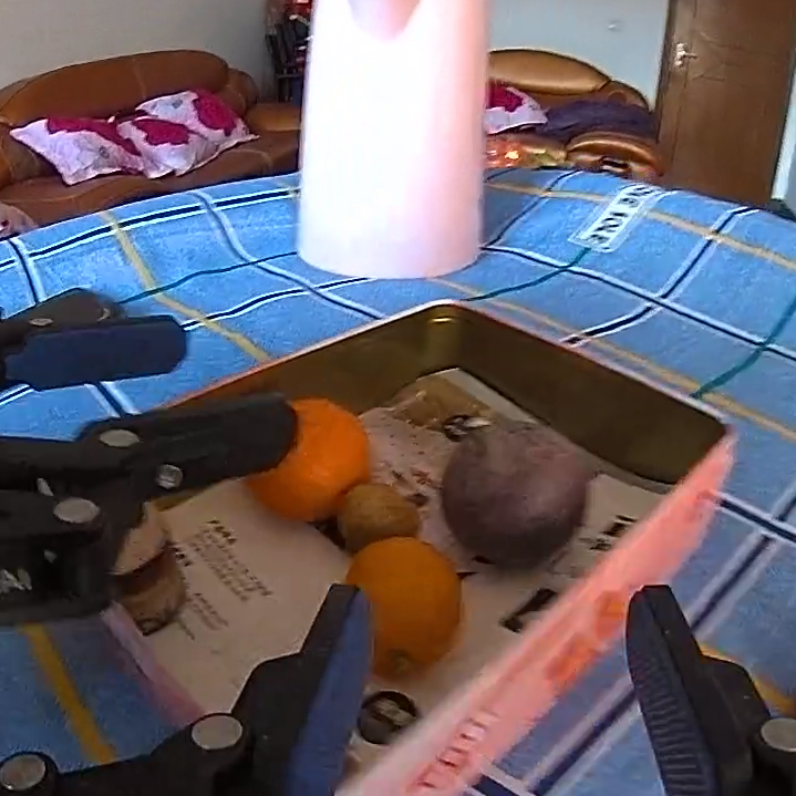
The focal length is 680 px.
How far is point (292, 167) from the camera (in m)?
2.64
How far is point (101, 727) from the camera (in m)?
0.16
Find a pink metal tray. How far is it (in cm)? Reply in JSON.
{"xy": [544, 650], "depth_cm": 15.8}
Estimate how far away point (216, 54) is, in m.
3.10
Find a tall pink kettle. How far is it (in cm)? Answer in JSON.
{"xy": [394, 119], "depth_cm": 40.5}
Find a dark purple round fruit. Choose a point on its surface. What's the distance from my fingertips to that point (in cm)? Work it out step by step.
Where the fingertips would meet: at (501, 613), depth ≈ 12.9 cm
Dark purple round fruit: at (513, 489), depth ≈ 20.8 cm
Ahead = object depth - fingertip depth = 20.8 - 12.9 = 7.9 cm
Right of the fingertips ≈ 0.4 cm
Down from the fingertips ≈ -1.7 cm
Straight-line distance = sqrt(ahead^2 + right^2 + down^2) = sqrt(7.9^2 + 0.4^2 + (-1.7)^2) = 8.1 cm
